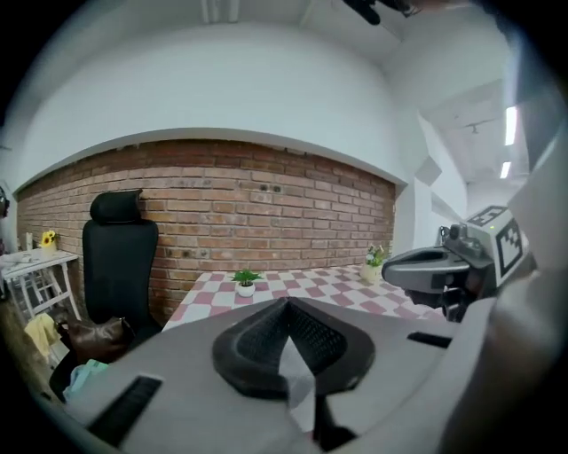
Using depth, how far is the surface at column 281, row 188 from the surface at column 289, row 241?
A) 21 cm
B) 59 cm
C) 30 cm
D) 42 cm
C)
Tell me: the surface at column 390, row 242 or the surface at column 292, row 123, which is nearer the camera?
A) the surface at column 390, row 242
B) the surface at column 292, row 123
B)
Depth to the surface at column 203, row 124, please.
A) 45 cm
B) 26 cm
A)
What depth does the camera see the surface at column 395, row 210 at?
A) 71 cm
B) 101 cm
B)
